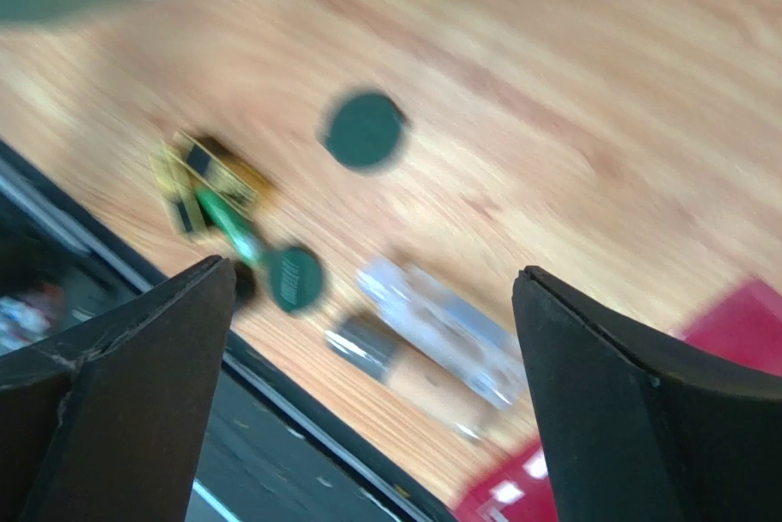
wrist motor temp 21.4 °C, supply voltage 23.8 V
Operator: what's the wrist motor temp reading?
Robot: The wrist motor temp is 21.4 °C.
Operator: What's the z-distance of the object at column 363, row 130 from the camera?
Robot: roughly 36.5 centimeters
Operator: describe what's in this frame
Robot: Two dark gripper jaws are over a wood-grain surface with two dark green discs, a shiny gold and green item, a clear item beside a beige tube-like one with a grey end, and something dark pink at the right.
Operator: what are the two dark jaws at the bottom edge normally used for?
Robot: They're used to grip and pick up objects.
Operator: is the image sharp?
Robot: No, the objects on the surface are noticeably blurred.
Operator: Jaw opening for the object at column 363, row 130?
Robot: roughly 4.9 centimeters
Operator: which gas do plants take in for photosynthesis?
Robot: Plants take in carbon dioxide for photosynthesis.
